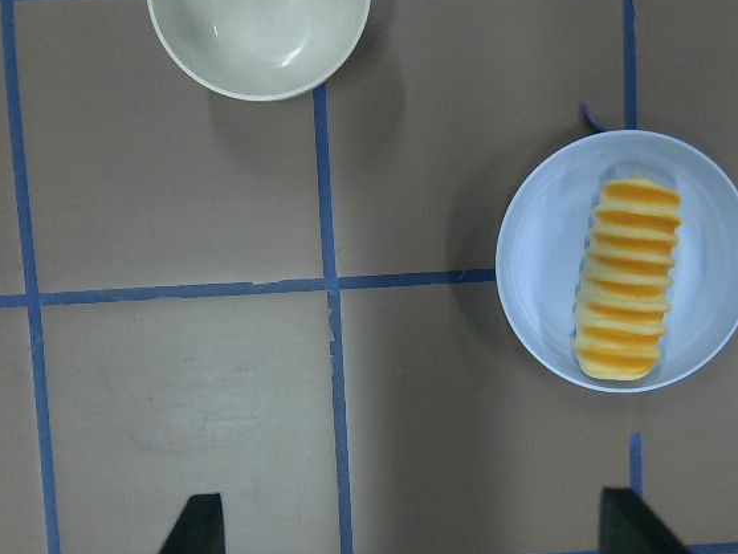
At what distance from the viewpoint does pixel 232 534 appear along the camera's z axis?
1.647 feet

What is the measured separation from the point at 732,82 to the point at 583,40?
4.85 inches

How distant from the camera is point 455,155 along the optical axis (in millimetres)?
485

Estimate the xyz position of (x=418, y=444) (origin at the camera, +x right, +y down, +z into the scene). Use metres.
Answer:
(0.040, 0.137, 0.500)

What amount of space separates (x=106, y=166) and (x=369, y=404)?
282 millimetres

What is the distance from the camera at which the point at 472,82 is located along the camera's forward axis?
1.580 feet

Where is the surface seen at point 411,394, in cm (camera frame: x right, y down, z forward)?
(3.4, 9.5, 49.7)

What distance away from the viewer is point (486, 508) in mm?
505

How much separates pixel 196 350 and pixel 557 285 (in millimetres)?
293

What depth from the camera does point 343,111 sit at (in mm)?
481

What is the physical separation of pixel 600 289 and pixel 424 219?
14.3cm

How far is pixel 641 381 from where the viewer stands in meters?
0.480

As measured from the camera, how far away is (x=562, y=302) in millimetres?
491

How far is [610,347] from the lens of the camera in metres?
0.455

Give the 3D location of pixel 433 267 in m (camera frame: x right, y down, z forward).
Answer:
(0.052, -0.008, 0.491)

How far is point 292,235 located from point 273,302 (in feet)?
0.184

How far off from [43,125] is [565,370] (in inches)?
17.67

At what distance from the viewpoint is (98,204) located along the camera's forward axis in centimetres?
48.3
